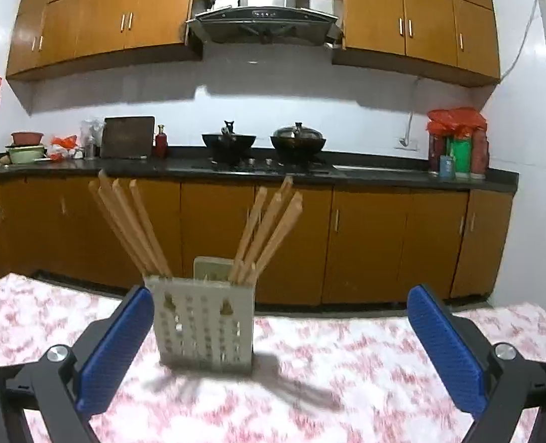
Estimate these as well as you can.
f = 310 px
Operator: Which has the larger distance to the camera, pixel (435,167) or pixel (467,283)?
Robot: pixel (435,167)
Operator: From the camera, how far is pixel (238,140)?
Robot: 1.63 meters
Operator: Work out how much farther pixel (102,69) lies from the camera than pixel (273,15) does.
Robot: 0.50 meters
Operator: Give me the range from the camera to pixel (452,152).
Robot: 1.80 meters
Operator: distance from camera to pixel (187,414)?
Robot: 0.30 meters
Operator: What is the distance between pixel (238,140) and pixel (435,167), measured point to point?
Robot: 1.32 meters
